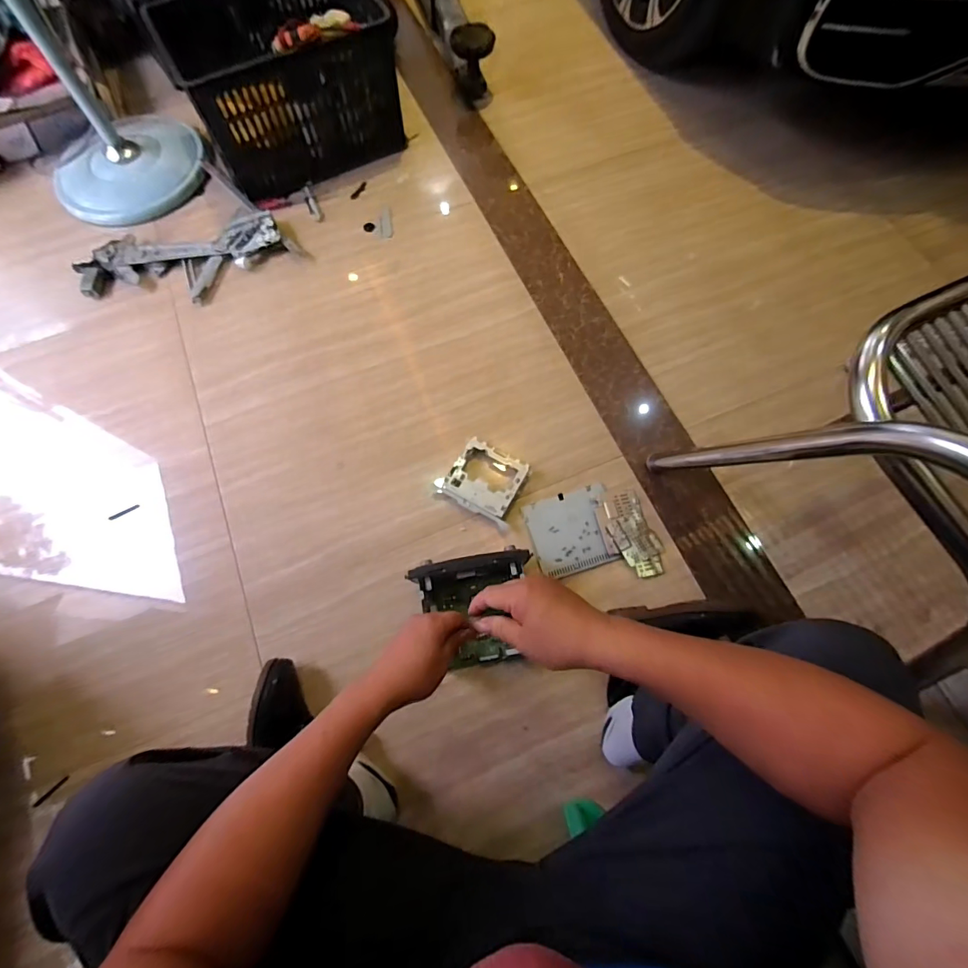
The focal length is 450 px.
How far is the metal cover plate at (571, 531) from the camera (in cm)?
89.8
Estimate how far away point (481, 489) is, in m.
0.905
